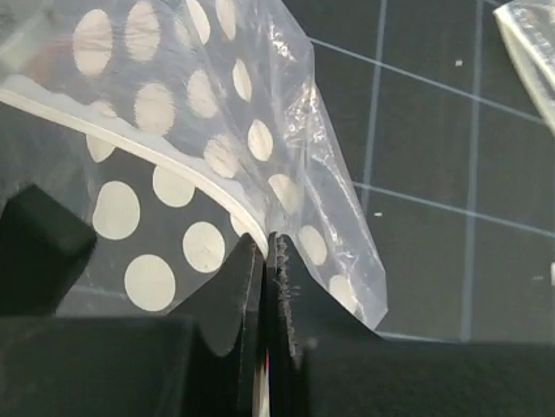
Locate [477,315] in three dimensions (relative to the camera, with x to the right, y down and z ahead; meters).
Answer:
(0.163, 0.087, 0.421)

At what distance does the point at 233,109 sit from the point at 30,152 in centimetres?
13.8

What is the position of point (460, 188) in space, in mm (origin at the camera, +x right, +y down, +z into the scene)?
(156, -17, 435)

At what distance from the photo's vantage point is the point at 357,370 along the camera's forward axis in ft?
0.126

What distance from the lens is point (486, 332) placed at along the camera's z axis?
42.2 centimetres

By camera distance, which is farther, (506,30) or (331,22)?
(506,30)

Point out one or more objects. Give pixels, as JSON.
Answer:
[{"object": "zipper", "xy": [178, 162]}, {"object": "zip-top bag", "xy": [182, 124]}]

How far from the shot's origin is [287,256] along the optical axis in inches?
4.87

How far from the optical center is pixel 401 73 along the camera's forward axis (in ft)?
1.416

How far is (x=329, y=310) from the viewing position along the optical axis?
0.092 metres

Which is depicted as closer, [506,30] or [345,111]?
[345,111]

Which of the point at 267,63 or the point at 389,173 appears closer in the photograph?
the point at 267,63

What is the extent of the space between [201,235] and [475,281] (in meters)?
0.235

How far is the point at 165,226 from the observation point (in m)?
0.332

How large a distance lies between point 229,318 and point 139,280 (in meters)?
0.252

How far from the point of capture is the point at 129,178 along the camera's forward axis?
32.9 centimetres

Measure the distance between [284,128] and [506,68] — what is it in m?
0.246

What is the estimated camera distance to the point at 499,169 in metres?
0.456
